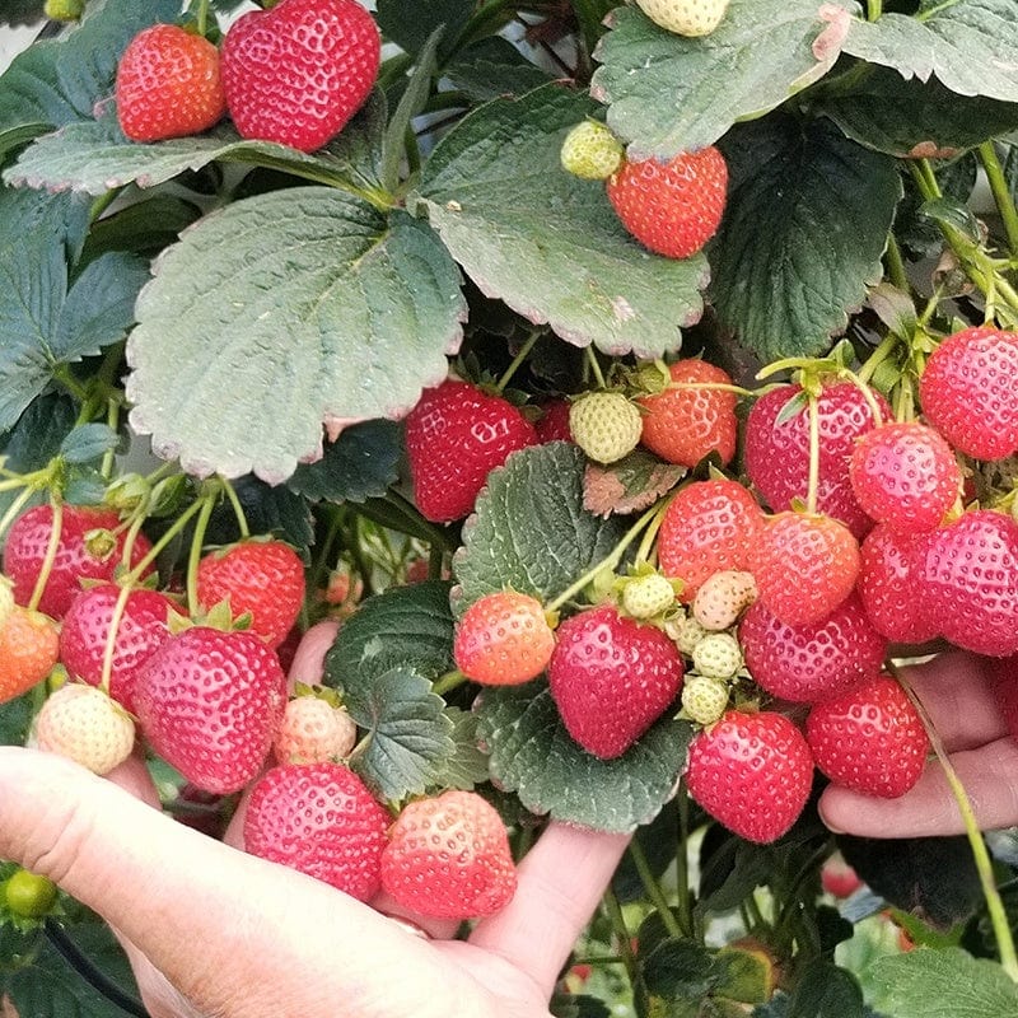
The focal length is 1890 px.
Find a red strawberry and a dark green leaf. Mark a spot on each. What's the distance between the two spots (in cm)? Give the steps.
Red strawberry: at (211, 705), depth ≈ 44.5 cm
Dark green leaf: at (551, 229), depth ≈ 44.2 cm
Offset across the image ≈ 13.7 cm
Depth offset = 44.5 − 44.2 = 0.3 cm
Straight-line distance = √(offset across the image² + depth offset²) = √(13.7² + 0.3²) = 13.7 cm
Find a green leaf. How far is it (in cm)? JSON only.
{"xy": [288, 330], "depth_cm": 42.4}
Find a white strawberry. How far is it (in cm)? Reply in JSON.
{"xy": [85, 728], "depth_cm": 44.5}
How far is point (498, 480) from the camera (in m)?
0.47
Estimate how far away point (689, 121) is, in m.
0.41
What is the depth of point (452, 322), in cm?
42.9
